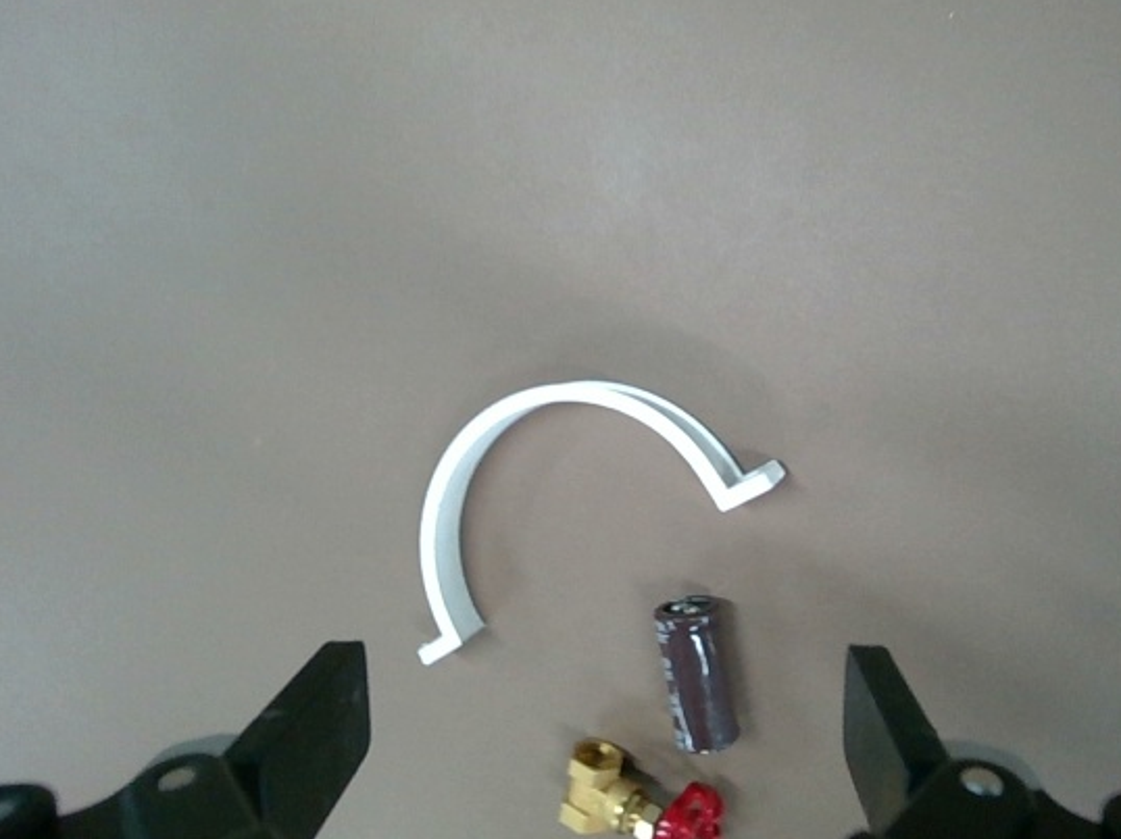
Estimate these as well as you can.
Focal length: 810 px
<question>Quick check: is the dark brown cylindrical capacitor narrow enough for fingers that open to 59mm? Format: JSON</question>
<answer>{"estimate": true}</answer>
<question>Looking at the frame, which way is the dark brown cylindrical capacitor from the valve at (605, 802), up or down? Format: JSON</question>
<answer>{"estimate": "up"}</answer>
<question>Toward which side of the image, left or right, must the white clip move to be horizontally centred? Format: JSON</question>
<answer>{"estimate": "left"}</answer>
